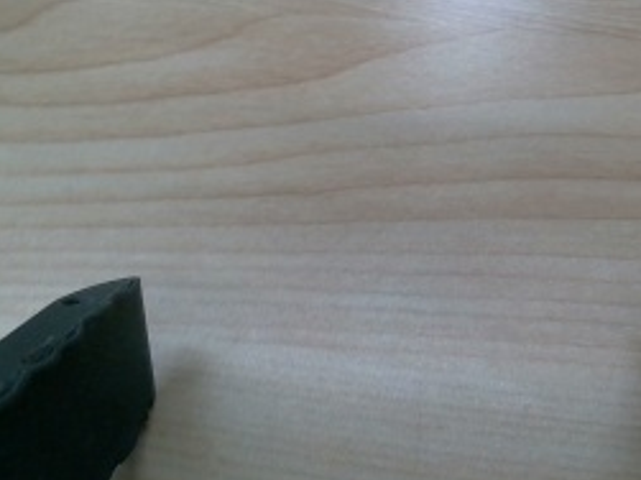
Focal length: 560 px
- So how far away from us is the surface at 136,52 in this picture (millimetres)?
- 141 mm
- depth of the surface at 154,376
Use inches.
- 3.9 in
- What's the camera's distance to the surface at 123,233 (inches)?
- 4.5 in
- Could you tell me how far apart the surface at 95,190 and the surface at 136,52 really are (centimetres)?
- 4.0 cm
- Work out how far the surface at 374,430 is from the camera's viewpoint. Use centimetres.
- 9.2 cm
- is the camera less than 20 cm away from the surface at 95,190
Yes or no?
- Yes
